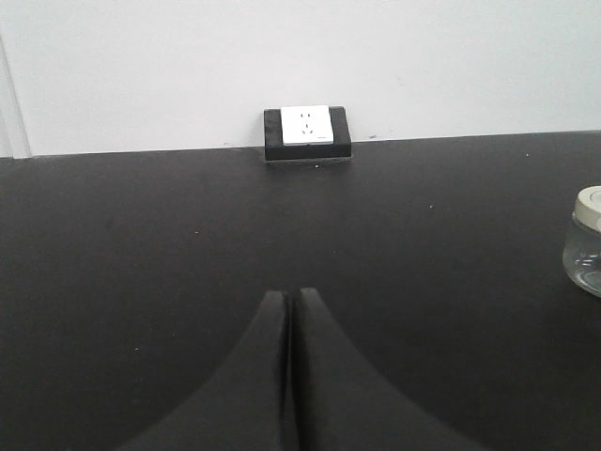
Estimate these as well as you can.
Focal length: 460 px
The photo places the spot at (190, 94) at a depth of 0.818m.
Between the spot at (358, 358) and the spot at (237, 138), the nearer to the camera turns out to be the spot at (358, 358).
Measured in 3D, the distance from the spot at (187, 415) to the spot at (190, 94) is 0.801m.
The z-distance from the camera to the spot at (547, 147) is 0.792m.
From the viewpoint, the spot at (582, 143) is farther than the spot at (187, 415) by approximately 0.742m.
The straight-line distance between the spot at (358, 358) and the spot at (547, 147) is 0.839m.
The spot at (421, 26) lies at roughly 0.790m from the camera.
